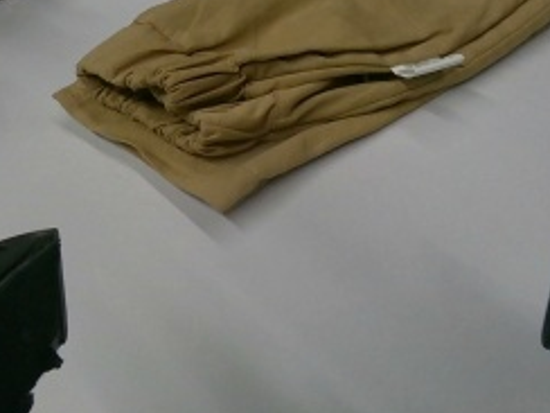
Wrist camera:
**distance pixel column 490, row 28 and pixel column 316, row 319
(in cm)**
17

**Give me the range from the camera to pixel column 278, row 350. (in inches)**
6

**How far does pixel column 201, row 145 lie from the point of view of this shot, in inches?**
8

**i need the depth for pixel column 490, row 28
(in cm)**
24

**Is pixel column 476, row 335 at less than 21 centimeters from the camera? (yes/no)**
Yes.

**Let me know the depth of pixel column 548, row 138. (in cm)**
21

